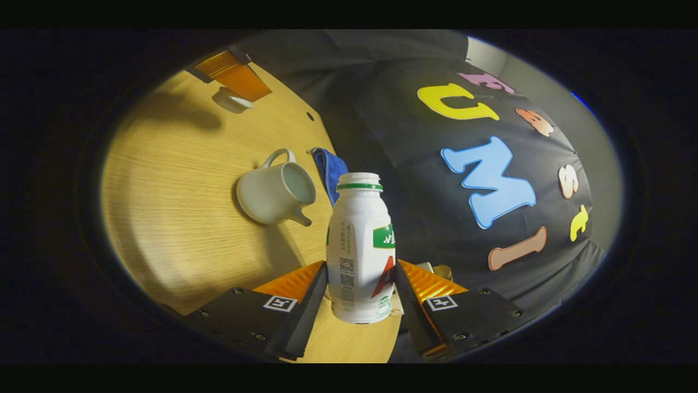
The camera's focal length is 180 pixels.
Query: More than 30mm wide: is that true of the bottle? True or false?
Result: True
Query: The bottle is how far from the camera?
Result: 122mm
